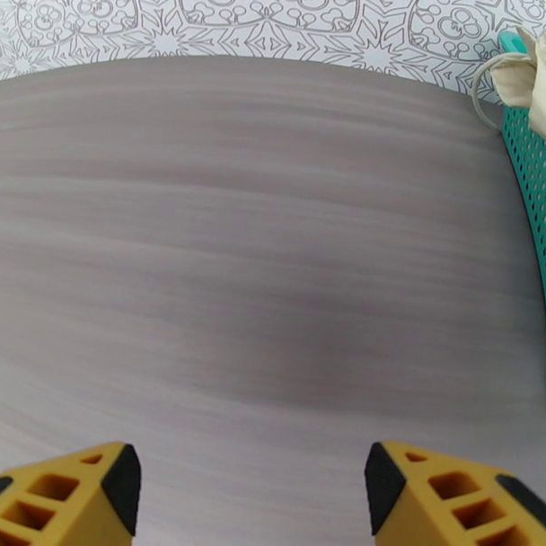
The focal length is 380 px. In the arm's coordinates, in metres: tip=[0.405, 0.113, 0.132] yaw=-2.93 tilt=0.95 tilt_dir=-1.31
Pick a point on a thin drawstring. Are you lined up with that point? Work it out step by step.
Thin drawstring: at (477, 107)
Going straight down, the gripper lands at: (279, 459)
Offset right in the image: about 0.191 m
Offset up in the image: about 0.264 m
Image right, in the arm's axes = (cos(yaw), sin(yaw)) = (cos(-2.93), sin(-2.93)) = (-0.978, -0.210)
Image up, in the arm's axes = (-sin(yaw), cos(yaw)) = (0.210, -0.978)
Move = offset right * image right + offset up * image up = 0.191 * (-0.978, -0.210) + 0.264 * (0.210, -0.978) = (-0.131, -0.298) m
Target = tip + move = (0.405, 0.113) + (-0.131, -0.298) = (0.274, -0.185) m
Distance to move = sqrt((-0.131)^2 + (-0.298)^2) = 0.326 m
Lined up (within 0.02 m)? 0.326 >= 0.02, so no
